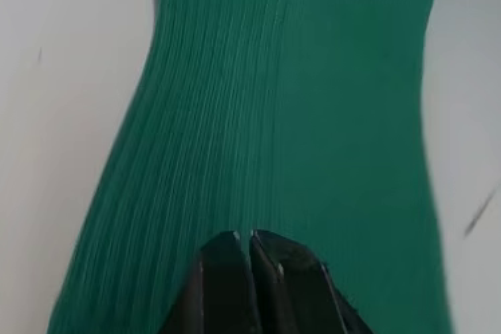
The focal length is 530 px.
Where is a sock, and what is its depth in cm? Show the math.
Pixel: (273, 117)
Edges: (96, 190), (428, 185)
Apparent size = sqrt((428 - 96)**2 + (190 - 185)**2) = 332 px
Physical size ~ 8.4 cm
Depth = focal length * physical size / apparent size = 530 * 8.4 / 332 = 13.4 cm
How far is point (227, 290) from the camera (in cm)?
7.1
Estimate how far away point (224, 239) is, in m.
0.084
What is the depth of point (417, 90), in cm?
15.3
